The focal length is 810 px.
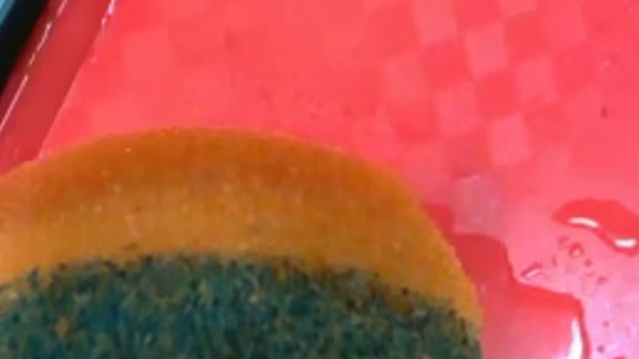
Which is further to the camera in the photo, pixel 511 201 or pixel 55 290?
pixel 511 201

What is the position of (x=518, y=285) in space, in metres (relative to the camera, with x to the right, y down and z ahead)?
(0.054, 0.030, 0.236)

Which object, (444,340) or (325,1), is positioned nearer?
(444,340)

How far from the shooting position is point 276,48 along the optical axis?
20.6 cm

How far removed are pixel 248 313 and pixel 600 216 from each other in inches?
7.74

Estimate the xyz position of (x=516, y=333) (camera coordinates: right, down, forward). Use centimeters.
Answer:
(5.4, 4.4, 23.7)

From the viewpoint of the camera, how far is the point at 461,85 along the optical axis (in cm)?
22.5

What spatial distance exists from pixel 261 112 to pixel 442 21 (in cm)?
5.5

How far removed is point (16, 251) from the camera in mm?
62

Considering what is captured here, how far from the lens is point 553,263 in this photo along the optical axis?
23.9cm

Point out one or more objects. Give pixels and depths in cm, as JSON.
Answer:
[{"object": "orange-and-green sponge", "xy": [182, 350], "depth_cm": 6.4}]

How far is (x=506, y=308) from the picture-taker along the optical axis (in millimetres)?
235

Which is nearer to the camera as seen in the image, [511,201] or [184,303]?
[184,303]

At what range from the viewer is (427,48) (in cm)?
22.0

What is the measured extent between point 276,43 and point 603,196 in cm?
10.5

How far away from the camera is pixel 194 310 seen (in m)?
0.06

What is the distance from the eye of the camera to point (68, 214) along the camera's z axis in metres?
0.06

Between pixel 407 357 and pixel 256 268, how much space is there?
19 mm
